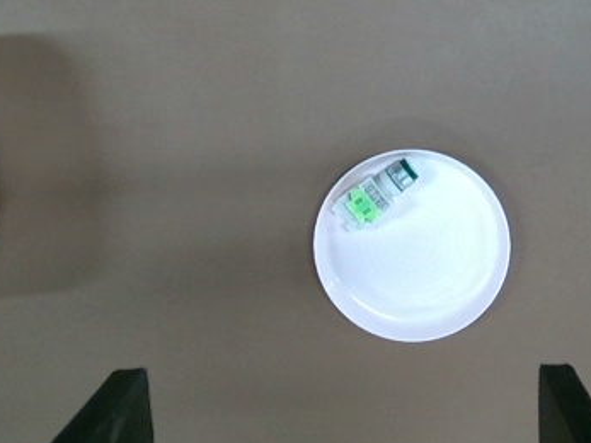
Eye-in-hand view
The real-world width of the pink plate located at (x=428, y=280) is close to 18.7 centimeters.
